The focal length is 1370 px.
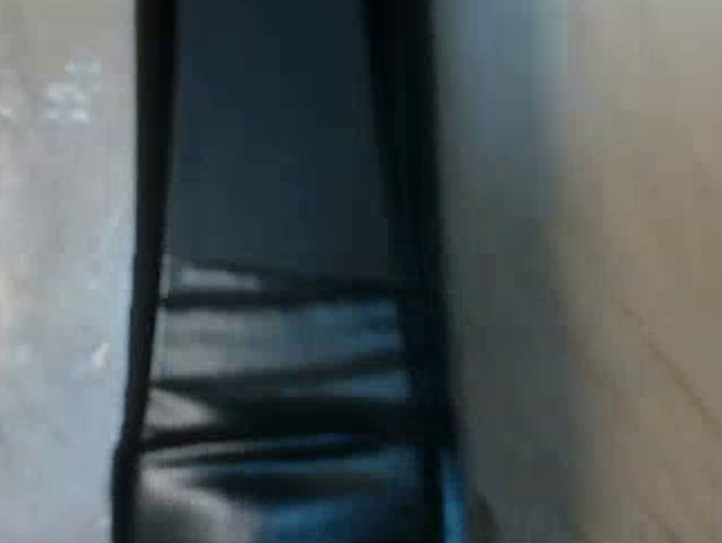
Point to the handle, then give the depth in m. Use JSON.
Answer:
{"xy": [281, 272], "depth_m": 0.091}

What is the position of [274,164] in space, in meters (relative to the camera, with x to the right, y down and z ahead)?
(-0.006, -0.007, 0.091)

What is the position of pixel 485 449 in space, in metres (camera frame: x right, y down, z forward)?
(0.011, 0.016, 0.121)

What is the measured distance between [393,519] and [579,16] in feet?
0.17

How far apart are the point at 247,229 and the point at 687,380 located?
0.158 ft

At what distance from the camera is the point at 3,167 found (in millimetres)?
120

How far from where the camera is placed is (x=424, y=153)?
0.306 ft

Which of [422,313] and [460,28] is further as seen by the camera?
[460,28]

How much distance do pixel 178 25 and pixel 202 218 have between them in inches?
0.51

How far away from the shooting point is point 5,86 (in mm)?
120

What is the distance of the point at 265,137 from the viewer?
0.09 meters

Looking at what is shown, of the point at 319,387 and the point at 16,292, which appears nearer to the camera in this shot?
the point at 319,387

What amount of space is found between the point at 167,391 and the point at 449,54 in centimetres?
4.4

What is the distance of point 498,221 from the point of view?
12.0cm

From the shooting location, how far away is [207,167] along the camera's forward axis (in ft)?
0.30

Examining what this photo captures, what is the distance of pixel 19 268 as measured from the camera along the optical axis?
121 mm

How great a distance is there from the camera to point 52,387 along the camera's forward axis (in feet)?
0.40

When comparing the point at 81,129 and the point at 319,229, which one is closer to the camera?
the point at 319,229
